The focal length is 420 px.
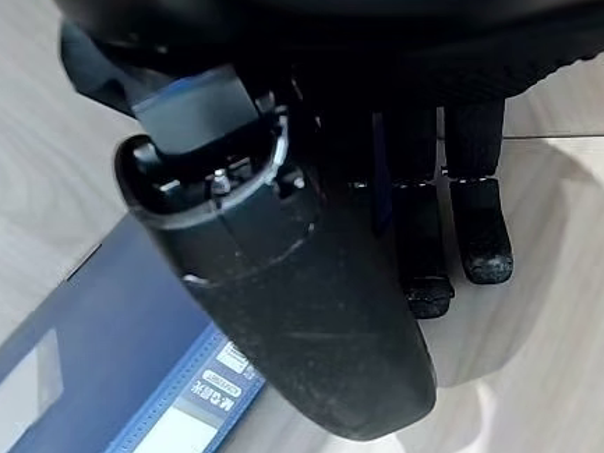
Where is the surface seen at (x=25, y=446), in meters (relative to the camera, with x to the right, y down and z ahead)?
(-0.103, 0.083, 0.174)

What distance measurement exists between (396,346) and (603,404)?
0.074 m

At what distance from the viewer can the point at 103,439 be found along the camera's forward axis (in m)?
0.135

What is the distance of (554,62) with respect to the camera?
0.064 m

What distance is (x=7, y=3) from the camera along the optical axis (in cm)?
31.1

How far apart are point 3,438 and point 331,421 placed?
0.187 meters

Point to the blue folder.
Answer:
(82,407)

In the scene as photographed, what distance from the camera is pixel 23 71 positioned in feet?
1.056

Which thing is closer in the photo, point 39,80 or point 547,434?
point 547,434

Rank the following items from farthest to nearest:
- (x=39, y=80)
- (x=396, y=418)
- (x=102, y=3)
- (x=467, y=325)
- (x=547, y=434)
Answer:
1. (x=39, y=80)
2. (x=467, y=325)
3. (x=547, y=434)
4. (x=396, y=418)
5. (x=102, y=3)

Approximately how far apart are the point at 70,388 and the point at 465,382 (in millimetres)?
154

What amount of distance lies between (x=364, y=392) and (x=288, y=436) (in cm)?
8.8

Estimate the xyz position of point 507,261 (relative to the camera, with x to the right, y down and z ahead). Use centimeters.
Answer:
(6.5, 1.1, 12.9)

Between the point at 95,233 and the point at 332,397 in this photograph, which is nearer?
the point at 332,397

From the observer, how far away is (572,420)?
0.339 ft

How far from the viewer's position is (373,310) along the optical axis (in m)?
0.063

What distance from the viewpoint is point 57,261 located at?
35.0cm

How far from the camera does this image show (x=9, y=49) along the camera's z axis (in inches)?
12.42
